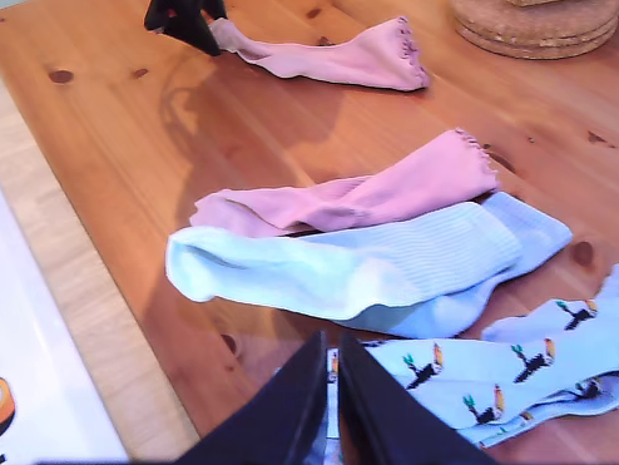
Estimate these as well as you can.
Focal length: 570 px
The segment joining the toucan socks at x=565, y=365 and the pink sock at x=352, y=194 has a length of 19.4 centimetres.
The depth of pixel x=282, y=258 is 33.5 centimetres.
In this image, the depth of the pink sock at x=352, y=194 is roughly 43.8 centimetres.
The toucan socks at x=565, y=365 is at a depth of 31.9 centimetres.
